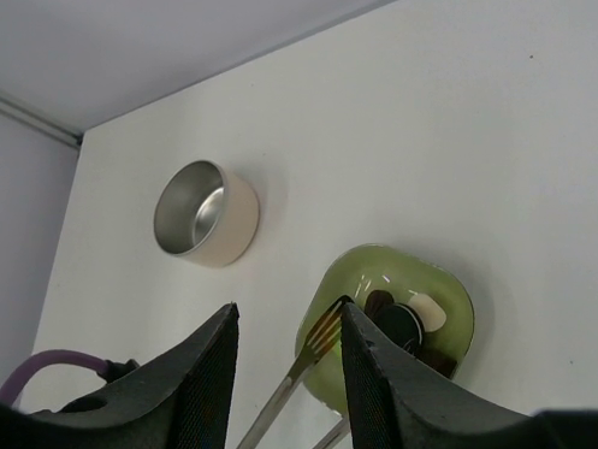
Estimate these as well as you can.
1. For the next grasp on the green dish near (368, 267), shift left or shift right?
Right
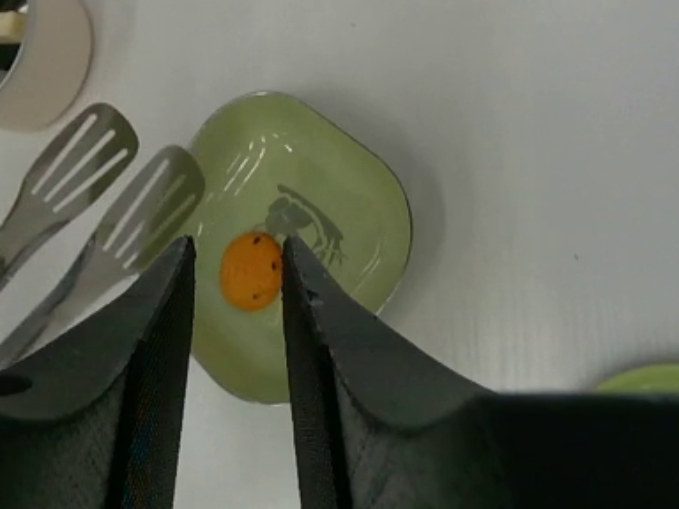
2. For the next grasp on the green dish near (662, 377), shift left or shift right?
Right
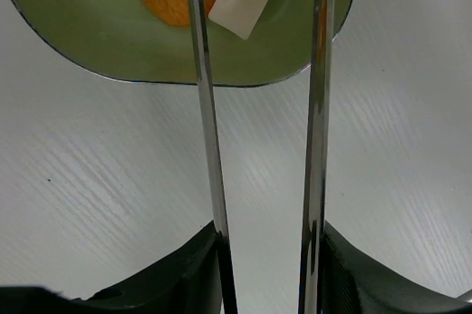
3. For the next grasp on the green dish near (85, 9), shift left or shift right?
Left
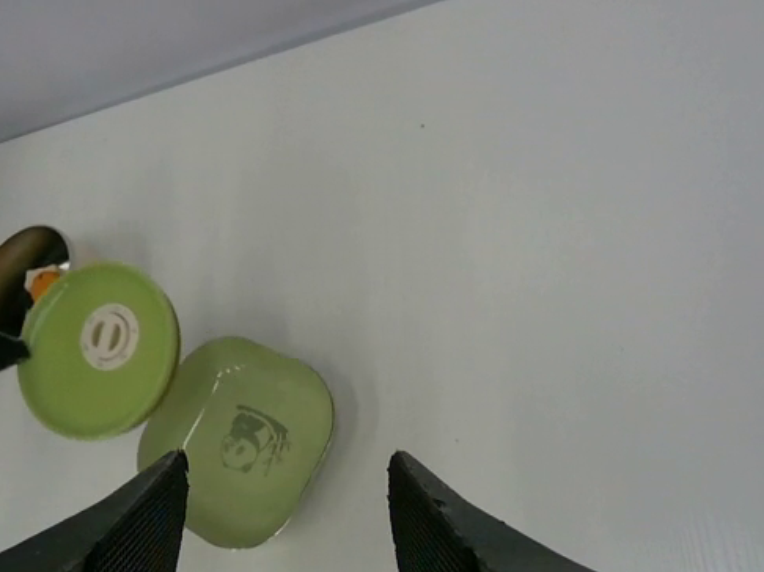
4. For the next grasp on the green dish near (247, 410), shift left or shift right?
Left
